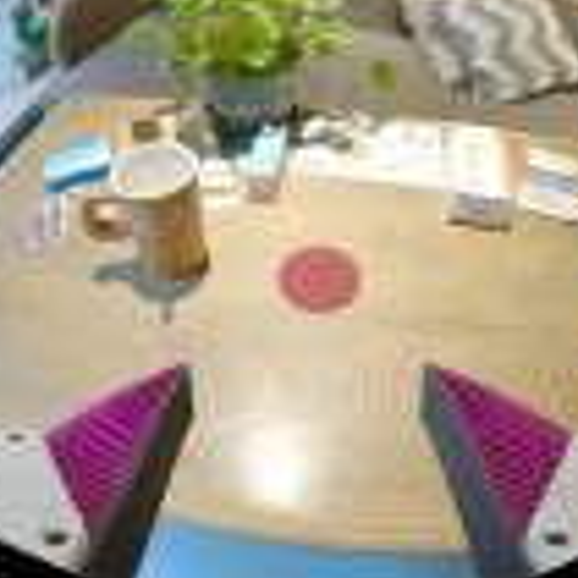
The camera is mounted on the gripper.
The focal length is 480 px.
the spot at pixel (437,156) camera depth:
66.5 cm.
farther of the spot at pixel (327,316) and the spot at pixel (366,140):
The spot at pixel (366,140).
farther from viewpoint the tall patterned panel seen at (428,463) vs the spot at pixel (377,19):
Not in view.
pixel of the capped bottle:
Not in view.
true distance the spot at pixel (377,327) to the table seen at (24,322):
38.8 cm.
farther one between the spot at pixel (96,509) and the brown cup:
The brown cup.
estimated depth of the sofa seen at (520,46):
111.4 cm.
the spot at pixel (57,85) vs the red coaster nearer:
The red coaster.
